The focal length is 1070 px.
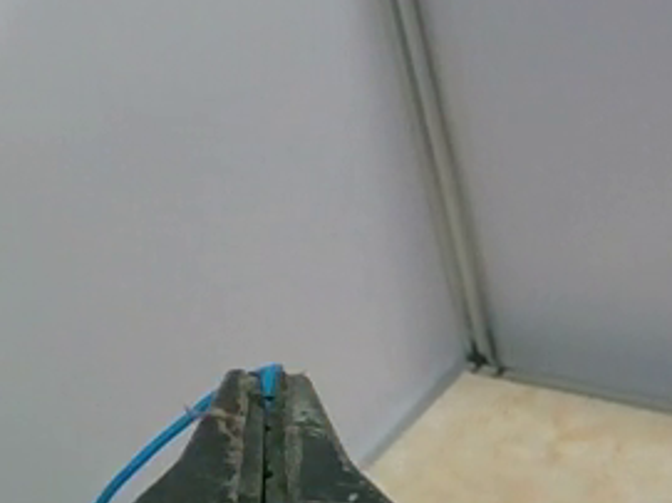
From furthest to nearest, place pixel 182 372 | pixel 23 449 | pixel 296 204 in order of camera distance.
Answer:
pixel 296 204 > pixel 182 372 > pixel 23 449

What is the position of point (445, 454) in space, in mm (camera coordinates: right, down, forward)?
(104, 198, 1049)

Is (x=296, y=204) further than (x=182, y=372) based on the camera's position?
Yes

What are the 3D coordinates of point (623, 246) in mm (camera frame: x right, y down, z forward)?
(275, -4, 1054)

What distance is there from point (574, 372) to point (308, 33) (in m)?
0.47

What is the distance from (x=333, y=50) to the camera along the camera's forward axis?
1.01 m

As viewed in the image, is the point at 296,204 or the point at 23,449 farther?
the point at 296,204

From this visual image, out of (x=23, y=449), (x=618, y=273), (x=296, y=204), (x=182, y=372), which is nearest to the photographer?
(x=23, y=449)

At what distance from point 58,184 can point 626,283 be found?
0.57 m

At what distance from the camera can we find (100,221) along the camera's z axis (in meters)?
0.82

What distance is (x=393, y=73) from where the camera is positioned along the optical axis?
1079mm

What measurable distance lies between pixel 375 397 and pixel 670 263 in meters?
0.32

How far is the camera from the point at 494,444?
104.4cm

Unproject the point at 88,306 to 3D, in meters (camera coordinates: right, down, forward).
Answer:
(-0.193, 0.043, 0.821)

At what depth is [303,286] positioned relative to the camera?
1.01 metres

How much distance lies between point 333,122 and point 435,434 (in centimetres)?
32.8

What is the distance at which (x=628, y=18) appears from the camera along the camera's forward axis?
0.94 metres

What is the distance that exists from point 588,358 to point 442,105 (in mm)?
309

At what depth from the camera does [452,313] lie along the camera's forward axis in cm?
119.8

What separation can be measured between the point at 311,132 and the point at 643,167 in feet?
1.00

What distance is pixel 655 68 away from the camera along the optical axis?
0.94m

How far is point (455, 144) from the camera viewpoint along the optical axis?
112.5 cm
